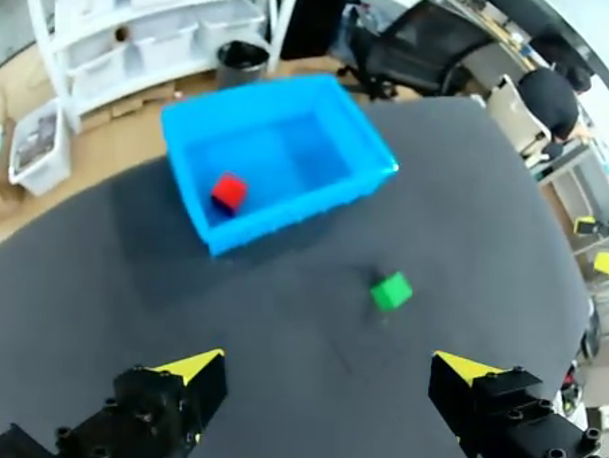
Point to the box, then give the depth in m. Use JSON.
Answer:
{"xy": [304, 204], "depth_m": 0.267}

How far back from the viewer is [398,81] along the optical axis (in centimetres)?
115.8

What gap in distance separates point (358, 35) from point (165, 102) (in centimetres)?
100.5

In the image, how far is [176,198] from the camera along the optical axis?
304mm

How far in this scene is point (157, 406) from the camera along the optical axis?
6.1cm

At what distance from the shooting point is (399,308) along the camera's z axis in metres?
0.319

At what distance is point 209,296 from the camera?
271mm

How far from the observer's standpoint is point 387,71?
3.607 ft

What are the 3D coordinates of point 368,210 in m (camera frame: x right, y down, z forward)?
(0.083, -0.024, 0.362)

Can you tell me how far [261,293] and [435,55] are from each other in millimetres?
1289

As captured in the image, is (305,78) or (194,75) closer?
(305,78)

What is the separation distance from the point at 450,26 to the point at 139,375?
1311 mm

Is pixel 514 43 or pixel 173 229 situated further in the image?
pixel 514 43

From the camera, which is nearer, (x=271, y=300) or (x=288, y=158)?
(x=271, y=300)

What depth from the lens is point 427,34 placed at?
0.883 meters

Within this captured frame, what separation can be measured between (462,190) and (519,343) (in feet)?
0.951

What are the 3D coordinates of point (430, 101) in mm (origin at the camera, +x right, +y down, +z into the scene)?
(265, -284, 526)

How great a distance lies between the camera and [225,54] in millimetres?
1123
